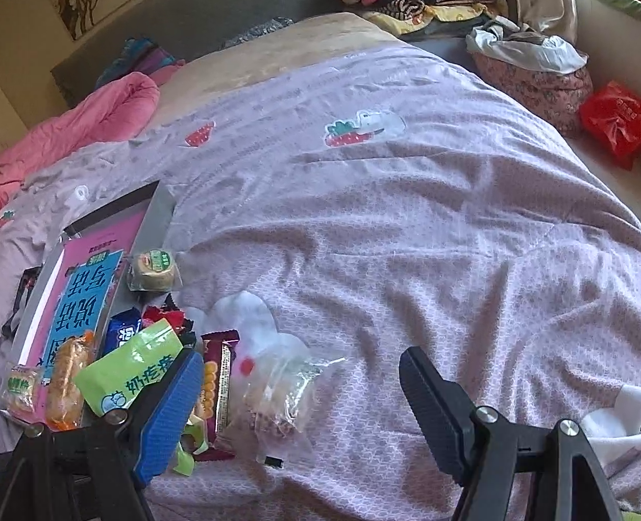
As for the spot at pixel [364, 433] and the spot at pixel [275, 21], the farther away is the spot at pixel [275, 21].
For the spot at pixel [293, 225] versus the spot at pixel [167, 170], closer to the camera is the spot at pixel [293, 225].
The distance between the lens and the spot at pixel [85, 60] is 1.420 m.
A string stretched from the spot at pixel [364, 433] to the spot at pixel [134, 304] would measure 0.227 m.
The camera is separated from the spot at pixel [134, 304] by 0.251 m.
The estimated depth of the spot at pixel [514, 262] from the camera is 0.174 m.
